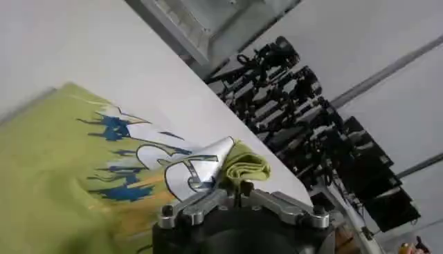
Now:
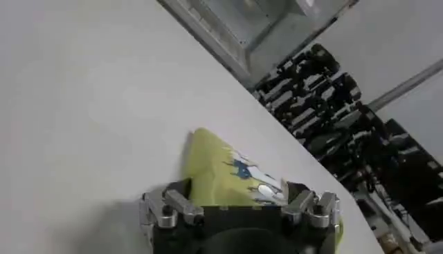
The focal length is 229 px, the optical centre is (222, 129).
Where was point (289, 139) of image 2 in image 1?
[236, 124]
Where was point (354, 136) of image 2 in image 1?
[314, 130]
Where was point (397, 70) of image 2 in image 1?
[358, 69]
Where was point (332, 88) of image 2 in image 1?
[294, 82]
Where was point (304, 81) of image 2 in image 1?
[267, 72]
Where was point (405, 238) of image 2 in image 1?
[357, 228]
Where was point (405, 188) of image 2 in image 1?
[361, 182]
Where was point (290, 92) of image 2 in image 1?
[251, 82]
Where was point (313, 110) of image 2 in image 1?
[275, 103]
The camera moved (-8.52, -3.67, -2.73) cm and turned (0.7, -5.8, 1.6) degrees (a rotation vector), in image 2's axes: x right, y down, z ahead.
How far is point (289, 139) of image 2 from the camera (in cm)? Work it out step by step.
Same point in image 1: (236, 124)
Lens distortion: small
With the camera's turn undone = (236, 124) rotated by (-0.7, 5.8, -1.6) degrees = (259, 126)
Shift in x = 259 − 289 = -30 px
Pixels from centre = 259 − 222 = 37 px
Depth = (focal length × move right − pixels from centre × move ahead) / shift = (229 × (-8.52) − 37 × (-2.73)) / (-30) = (-1951.08 − (-101.01)) / (-30) = -1850.07 / (-30) = 61.7 cm
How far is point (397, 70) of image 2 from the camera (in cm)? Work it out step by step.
Same point in image 1: (358, 69)
Lens distortion: small
With the camera's turn undone = (358, 69) rotated by (-0.7, 5.8, -1.6) degrees = (389, 64)
Shift in x = 389 − 397 = -8 px, too small to triangulate
Depth ≈ 162.0 cm
